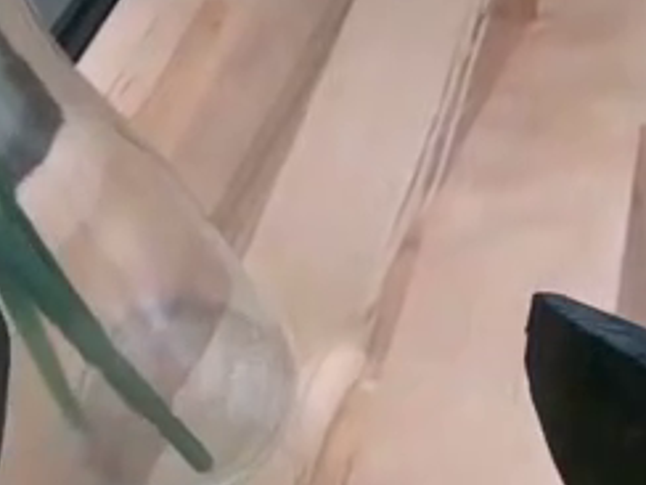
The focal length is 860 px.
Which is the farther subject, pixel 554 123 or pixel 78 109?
pixel 554 123

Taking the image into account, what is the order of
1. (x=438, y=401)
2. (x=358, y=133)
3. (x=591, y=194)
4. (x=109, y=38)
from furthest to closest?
(x=109, y=38) > (x=358, y=133) > (x=591, y=194) > (x=438, y=401)

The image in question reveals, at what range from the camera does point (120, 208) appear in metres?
0.15

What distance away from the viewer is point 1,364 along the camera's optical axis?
0.10 metres

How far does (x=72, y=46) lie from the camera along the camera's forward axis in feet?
0.98

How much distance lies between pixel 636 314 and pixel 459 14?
0.11 meters

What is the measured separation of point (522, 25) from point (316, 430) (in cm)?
13.4

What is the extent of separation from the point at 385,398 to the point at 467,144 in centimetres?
7.4

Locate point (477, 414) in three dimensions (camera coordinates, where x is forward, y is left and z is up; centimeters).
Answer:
(18.3, -3.1, -3.5)

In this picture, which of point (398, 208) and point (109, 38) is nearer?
point (398, 208)

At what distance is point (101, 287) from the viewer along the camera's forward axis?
15.5 cm

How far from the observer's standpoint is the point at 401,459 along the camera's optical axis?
181 mm

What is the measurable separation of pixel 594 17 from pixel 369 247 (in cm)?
9.6

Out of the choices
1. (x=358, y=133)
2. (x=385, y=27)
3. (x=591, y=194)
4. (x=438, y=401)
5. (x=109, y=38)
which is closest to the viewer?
(x=438, y=401)

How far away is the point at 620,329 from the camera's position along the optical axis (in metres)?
0.10

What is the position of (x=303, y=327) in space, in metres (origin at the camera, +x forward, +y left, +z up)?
(0.205, 0.005, -0.020)

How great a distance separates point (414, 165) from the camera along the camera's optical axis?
8.97 inches

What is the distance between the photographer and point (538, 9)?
0.25 m

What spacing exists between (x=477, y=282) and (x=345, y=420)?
1.74 inches

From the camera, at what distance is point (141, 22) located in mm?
298

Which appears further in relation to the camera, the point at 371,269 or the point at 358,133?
the point at 358,133

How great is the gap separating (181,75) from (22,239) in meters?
0.15

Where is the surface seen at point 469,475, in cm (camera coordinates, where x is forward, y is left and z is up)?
(17.6, -2.8, -4.5)
